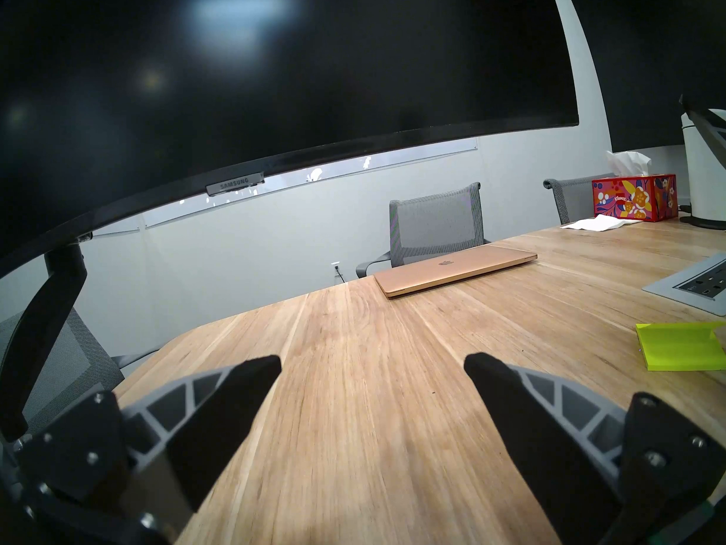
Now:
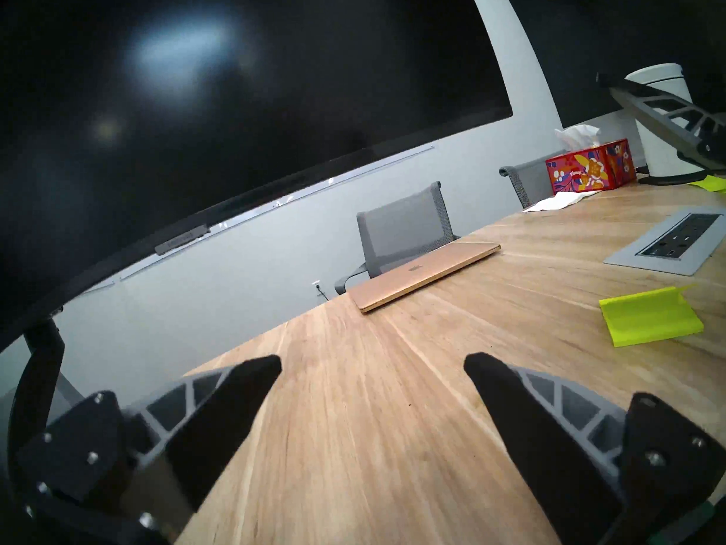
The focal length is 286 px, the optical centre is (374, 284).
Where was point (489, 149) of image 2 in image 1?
[535, 159]
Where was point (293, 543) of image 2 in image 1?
[299, 512]
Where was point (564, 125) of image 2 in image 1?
[615, 149]
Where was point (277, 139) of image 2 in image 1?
[348, 100]
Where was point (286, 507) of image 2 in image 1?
[295, 473]
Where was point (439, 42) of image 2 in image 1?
[520, 38]
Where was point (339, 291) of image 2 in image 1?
[360, 275]
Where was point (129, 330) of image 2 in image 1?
[146, 278]
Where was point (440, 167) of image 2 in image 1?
[481, 169]
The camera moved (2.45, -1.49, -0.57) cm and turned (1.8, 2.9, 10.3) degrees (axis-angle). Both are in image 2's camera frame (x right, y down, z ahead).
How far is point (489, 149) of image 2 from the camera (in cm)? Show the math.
Same point in image 1: (535, 159)
Lens distortion: too large to triangulate
Depth by eye ≈ 245.5 cm
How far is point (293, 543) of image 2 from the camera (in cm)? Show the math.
Same point in image 1: (299, 512)
Lens distortion: too large to triangulate
Depth by eye ≈ 15.8 cm
